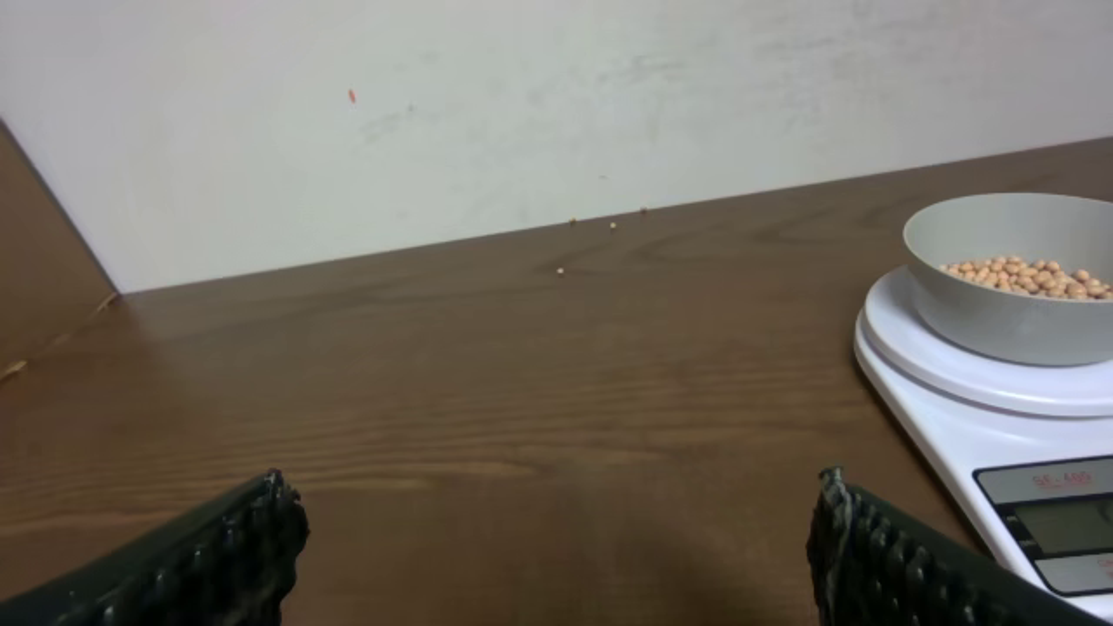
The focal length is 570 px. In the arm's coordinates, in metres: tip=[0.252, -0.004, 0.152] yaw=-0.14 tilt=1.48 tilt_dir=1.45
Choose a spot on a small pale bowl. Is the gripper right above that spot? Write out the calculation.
Small pale bowl: pixel (1018, 275)
Going straight down, the gripper lands: below the picture
Error right in the picture ≈ 0.246 m
Error up in the picture ≈ 0.223 m
Picture right, in the arm's axes = (cos(yaw), sin(yaw)) = (cos(-0.14), sin(-0.14)) = (0.990, -0.140)
Picture up, in the arm's axes = (-sin(yaw), cos(yaw)) = (0.140, 0.990)
Move = error right × picture right + error up × picture up = 0.246 × (0.990, -0.140) + 0.223 × (0.140, 0.990) = (0.275, 0.186) m
Target = tip + move = (0.252, -0.004) + (0.275, 0.186) = (0.527, 0.182) m
Distance to move = √(0.275² + 0.186²) = 0.332 m
Lined up (within 0.02 m)? 0.332 ≥ 0.02, so no
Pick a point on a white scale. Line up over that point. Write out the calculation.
White scale: pixel (974, 392)
Going straight down, the gripper lands: below the picture
Error right in the picture ≈ 0.183 m
Error up in the picture ≈ 0.150 m
Picture right, in the arm's axes = (cos(yaw), sin(yaw)) = (cos(-0.14), sin(-0.14)) = (0.990, -0.140)
Picture up, in the arm's axes = (-sin(yaw), cos(yaw)) = (0.140, 0.990)
Move = error right × picture right + error up × picture up = 0.183 × (0.990, -0.140) + 0.150 × (0.140, 0.990) = (0.202, 0.123) m
Target = tip + move = (0.252, -0.004) + (0.202, 0.123) = (0.454, 0.119) m
Distance to move = √(0.202² + 0.123²) = 0.237 m
Lined up to begin with (within 0.02 m)? 0.237 ≥ 0.02, so no
